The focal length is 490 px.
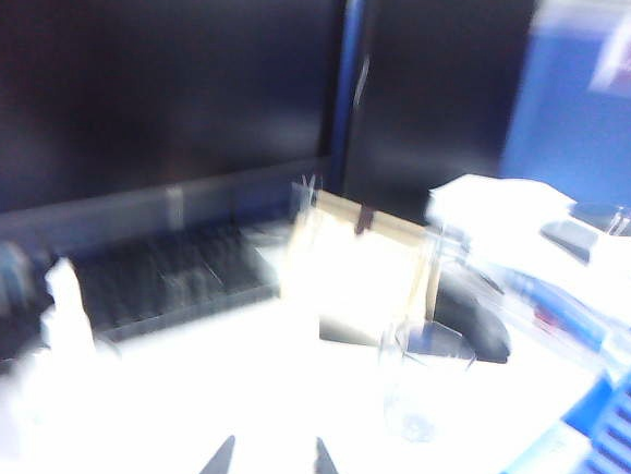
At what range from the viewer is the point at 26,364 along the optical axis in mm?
412

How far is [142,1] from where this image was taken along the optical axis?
0.51 m

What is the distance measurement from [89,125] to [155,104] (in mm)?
77

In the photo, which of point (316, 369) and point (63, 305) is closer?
point (63, 305)

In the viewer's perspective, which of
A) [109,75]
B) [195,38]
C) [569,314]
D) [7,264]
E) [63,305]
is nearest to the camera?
[63,305]

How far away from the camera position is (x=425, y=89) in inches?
31.09

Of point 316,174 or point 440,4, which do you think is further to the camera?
point 316,174

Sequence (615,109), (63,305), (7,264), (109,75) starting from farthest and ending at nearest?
(615,109), (7,264), (109,75), (63,305)

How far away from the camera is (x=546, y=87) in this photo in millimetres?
900

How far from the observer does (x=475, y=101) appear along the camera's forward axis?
2.758 feet

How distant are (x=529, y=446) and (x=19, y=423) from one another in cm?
49.9

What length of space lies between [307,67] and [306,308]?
0.35 meters

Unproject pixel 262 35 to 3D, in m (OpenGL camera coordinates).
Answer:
(-0.068, 0.256, -0.637)

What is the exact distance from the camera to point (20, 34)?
43.9 cm

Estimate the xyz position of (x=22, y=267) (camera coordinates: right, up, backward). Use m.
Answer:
(-0.366, -0.038, -0.626)

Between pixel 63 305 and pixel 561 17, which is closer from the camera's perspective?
pixel 63 305

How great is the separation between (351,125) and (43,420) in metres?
0.56

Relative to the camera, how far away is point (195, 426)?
0.49 meters

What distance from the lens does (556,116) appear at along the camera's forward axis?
90.3cm

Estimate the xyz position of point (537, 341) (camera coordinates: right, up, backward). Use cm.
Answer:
(32.0, -15.1, -70.9)

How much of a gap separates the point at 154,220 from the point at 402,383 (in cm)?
44.1

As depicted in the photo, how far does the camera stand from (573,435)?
1.743 feet
